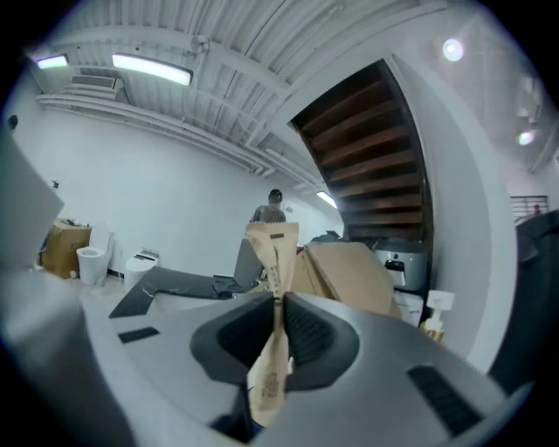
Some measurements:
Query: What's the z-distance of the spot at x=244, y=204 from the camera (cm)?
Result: Roughly 247 centimetres.
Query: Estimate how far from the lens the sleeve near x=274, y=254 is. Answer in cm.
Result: Roughly 11 centimetres.
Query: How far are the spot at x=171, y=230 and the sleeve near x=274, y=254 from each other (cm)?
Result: Roughly 238 centimetres.
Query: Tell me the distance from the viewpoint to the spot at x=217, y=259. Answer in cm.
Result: Roughly 216 centimetres.
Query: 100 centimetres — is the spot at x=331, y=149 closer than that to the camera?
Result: No.
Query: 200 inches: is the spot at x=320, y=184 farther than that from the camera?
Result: No.
